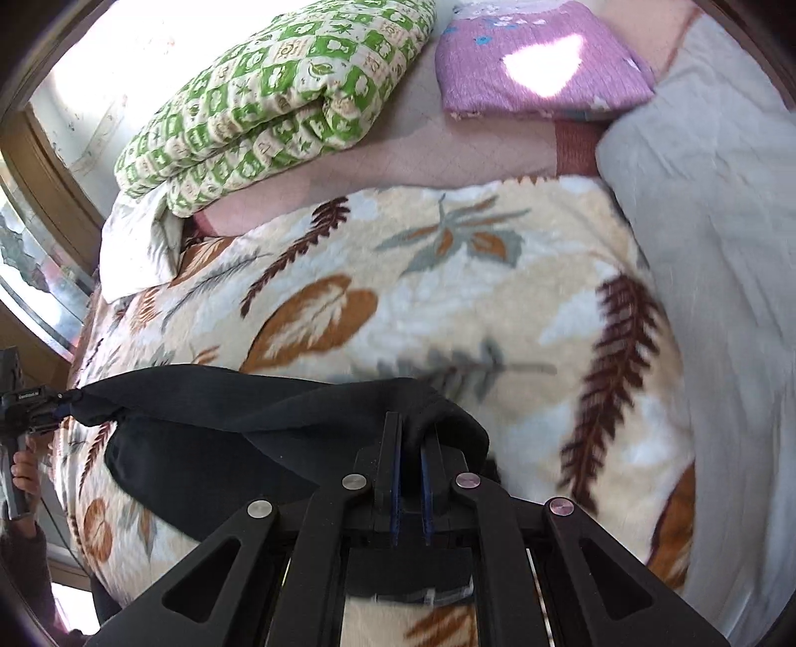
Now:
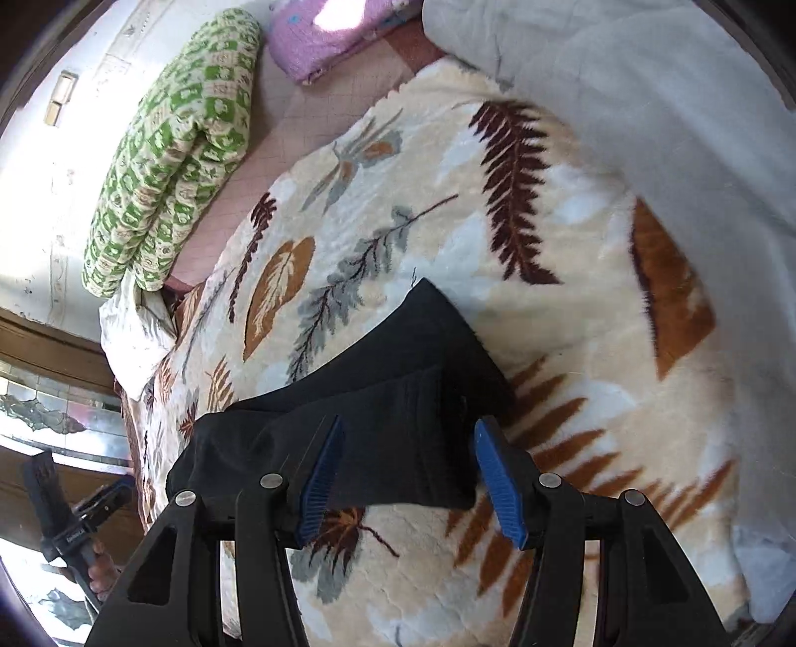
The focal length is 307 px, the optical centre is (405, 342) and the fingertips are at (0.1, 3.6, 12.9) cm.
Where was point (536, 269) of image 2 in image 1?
[586, 493]
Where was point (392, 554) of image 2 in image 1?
out of view
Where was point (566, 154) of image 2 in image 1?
[664, 386]
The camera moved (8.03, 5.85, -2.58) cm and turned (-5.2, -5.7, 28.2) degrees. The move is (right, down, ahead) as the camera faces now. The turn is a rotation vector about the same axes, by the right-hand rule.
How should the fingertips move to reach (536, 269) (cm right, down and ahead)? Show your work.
Same point in image 1: (586, 493)
Lens distortion: too large to triangulate
Depth ≈ 17.1 cm
Right of the camera ≈ 7.9 cm
Down from the camera ≈ -4.4 cm
Offset = (right, down, depth) − fingertips = (7.9, -4.4, 17.1) − (0.1, 3.6, 12.9) = (7.8, -8.0, 4.2) cm
Is that point where the fingertips would close? no
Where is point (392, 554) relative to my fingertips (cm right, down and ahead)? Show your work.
Same point in image 1: out of view, so can't triangulate
Depth ≈ 16.9 cm
Right of the camera ≈ -0.9 cm
Down from the camera ≈ 14.1 cm
Offset = (right, down, depth) − fingertips = (-0.9, 14.1, 16.9) − (0.1, 3.6, 12.9) = (-1.0, 10.5, 4.0) cm
Is that point where the fingertips would close? no
